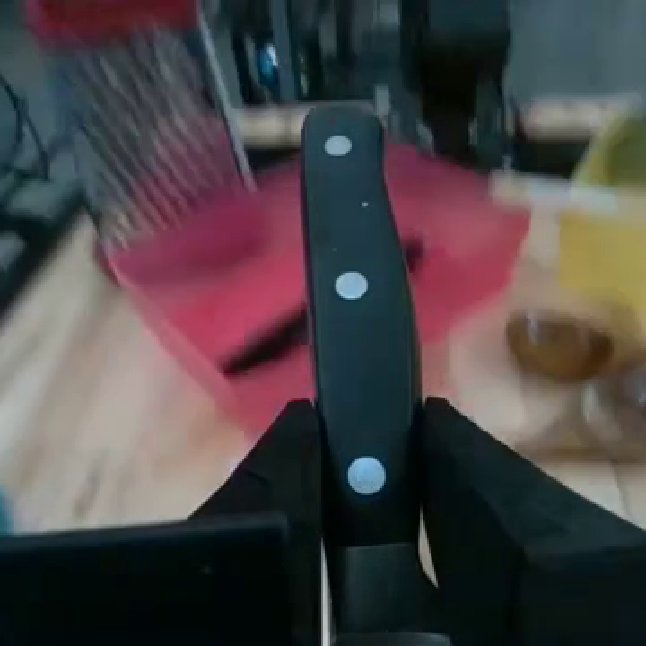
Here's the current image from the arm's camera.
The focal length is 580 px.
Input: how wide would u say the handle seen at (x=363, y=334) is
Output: About 0.019 metres.
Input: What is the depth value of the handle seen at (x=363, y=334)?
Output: The handle seen at (x=363, y=334) sits about 0.101 metres away.
